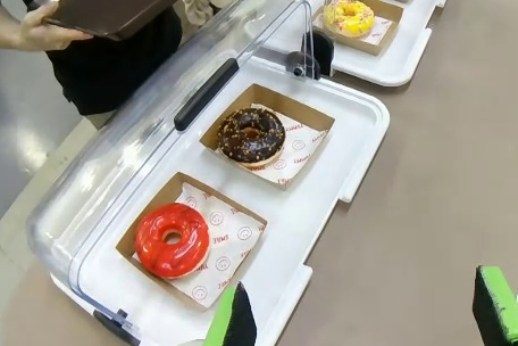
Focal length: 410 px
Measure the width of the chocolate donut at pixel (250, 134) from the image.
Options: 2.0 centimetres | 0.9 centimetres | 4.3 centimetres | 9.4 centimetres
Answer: 9.4 centimetres
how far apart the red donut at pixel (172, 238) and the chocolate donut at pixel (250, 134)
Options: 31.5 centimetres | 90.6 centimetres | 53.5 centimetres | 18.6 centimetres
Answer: 18.6 centimetres
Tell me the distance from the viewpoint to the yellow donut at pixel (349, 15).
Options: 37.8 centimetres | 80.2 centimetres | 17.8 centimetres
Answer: 80.2 centimetres
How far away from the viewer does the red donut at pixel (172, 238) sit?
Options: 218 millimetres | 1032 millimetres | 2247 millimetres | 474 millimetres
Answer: 474 millimetres
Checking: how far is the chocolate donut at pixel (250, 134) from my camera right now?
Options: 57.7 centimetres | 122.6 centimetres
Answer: 57.7 centimetres
